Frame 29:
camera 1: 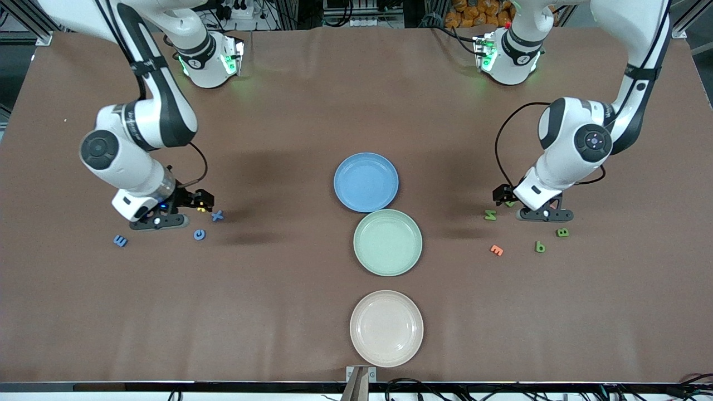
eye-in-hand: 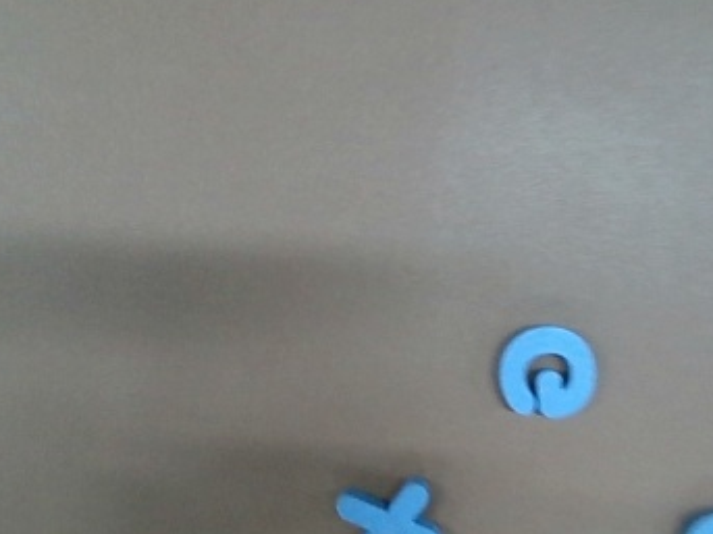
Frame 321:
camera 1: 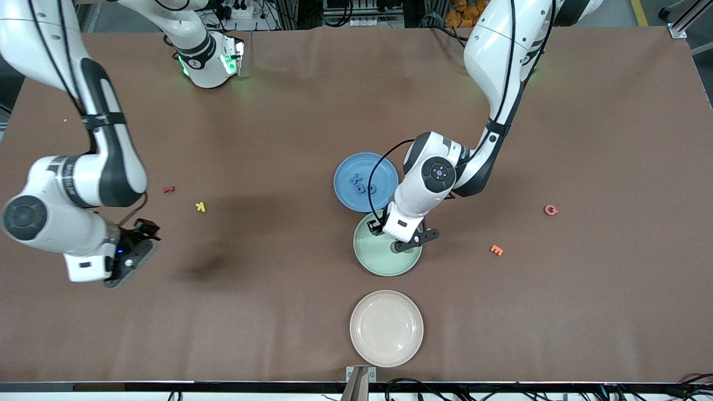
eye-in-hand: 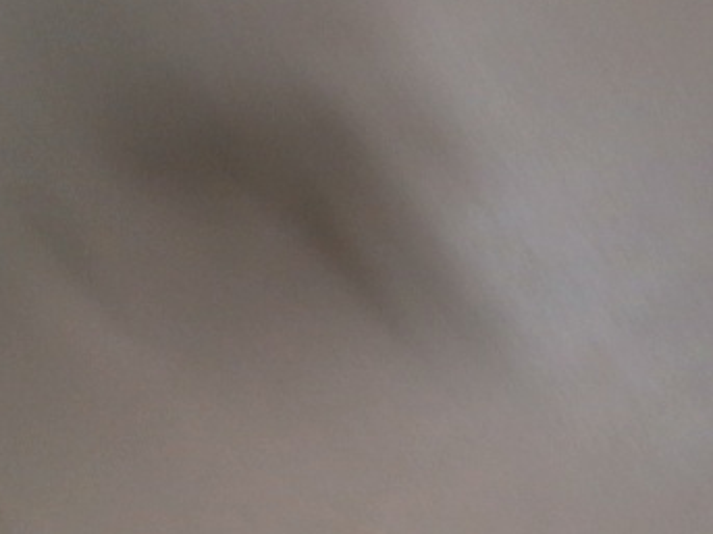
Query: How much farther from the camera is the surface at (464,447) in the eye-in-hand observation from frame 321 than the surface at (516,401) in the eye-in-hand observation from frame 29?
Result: 4 centimetres.
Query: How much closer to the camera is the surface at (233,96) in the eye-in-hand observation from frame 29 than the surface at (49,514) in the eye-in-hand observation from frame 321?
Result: 5 centimetres.
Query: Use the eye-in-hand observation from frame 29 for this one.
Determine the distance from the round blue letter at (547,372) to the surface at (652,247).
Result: Approximately 5 centimetres.
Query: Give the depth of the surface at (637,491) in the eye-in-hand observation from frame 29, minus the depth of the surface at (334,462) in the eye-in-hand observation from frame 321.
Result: -4 centimetres.
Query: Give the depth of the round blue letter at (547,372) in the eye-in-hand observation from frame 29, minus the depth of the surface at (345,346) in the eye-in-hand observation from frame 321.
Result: -4 centimetres.
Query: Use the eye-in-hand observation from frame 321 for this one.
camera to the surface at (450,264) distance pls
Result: Approximately 30 centimetres.
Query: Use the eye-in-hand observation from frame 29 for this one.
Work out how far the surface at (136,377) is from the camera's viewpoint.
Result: Approximately 28 centimetres.
